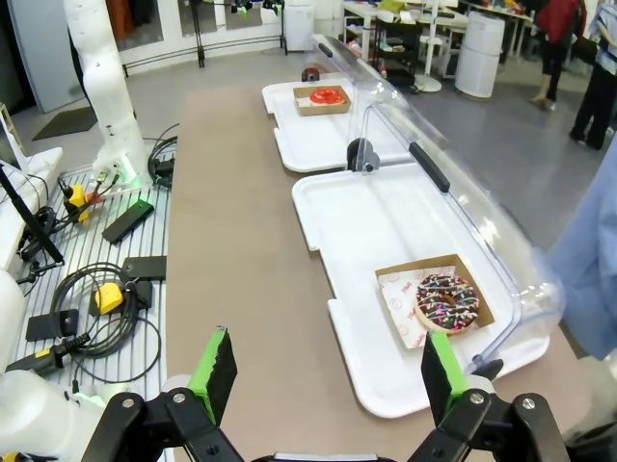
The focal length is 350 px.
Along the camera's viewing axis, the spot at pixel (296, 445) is thirty-seven centimetres out.
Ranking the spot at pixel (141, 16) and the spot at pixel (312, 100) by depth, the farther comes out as the spot at pixel (141, 16).
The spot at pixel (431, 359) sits twelve centimetres from the camera.
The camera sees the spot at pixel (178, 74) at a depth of three hundred twenty-eight centimetres.
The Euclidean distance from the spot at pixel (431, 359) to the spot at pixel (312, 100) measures eighty-eight centimetres.
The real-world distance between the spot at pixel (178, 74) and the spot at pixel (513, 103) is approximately three hundred fifty-five centimetres.
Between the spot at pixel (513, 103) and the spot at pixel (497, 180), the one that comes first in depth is the spot at pixel (497, 180).
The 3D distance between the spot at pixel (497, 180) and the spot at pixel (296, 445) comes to two hundred twenty-seven centimetres.
